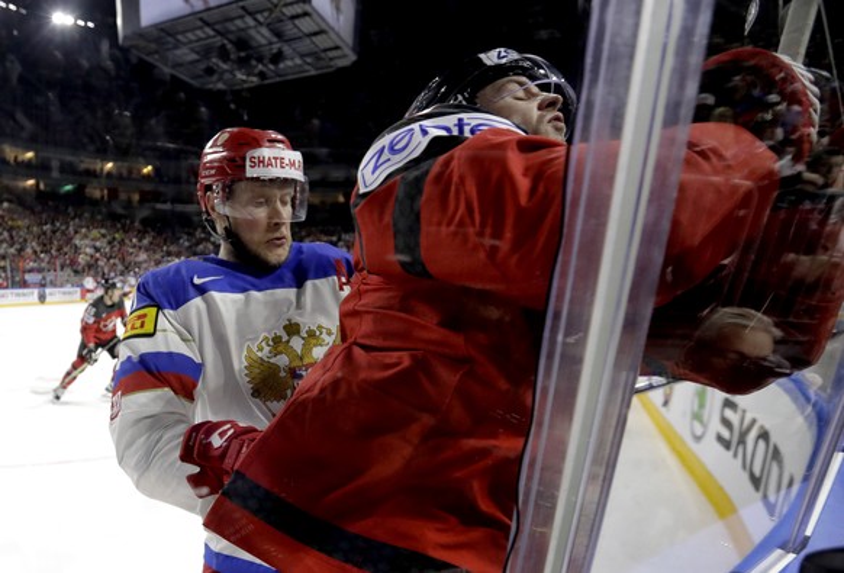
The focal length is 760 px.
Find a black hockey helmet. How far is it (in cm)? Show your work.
Position in the image: (490, 73)
Edges: (422, 90), (561, 76)
Apparent size = √((561 − 422)² + (90 − 76)²) = 140 px
Physical size ≈ 26.3 cm
Depth = focal length × physical size / apparent size = 760 × 26.3 / 140 = 142.8 cm
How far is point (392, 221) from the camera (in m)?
1.068
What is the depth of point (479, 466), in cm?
112.8
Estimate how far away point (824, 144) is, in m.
0.983
